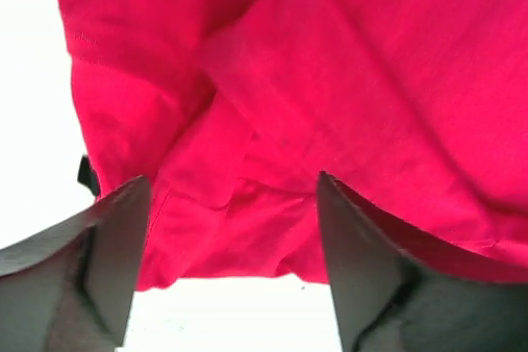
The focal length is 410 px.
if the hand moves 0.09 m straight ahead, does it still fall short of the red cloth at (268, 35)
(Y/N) N
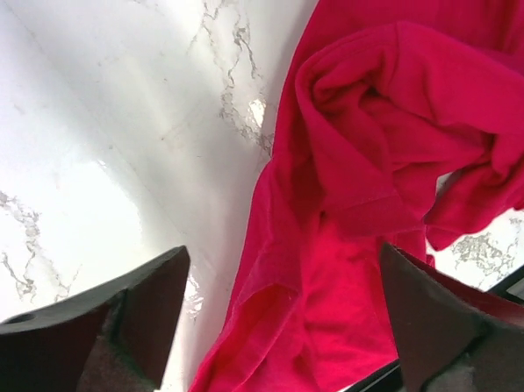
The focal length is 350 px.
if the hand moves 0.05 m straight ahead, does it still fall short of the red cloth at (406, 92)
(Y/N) Y
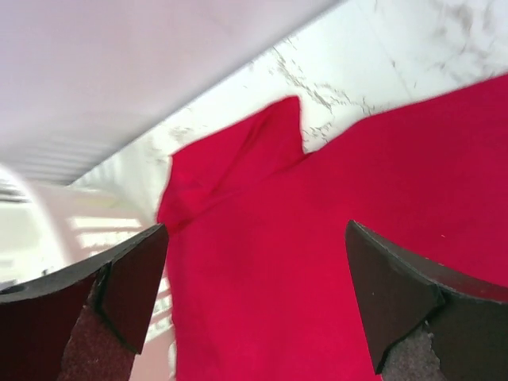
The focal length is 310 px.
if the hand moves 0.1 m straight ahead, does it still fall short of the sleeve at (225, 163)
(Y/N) Y
